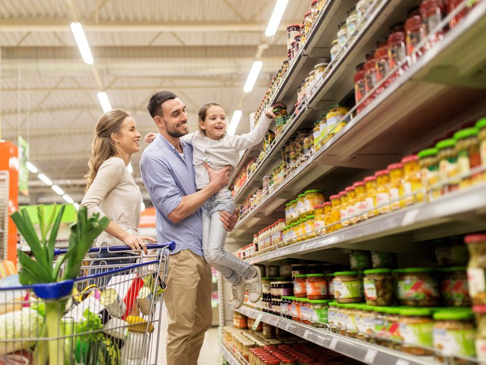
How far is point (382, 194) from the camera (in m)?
1.677
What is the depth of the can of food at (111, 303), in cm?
184.8
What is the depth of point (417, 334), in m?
1.505
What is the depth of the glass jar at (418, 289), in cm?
161.3
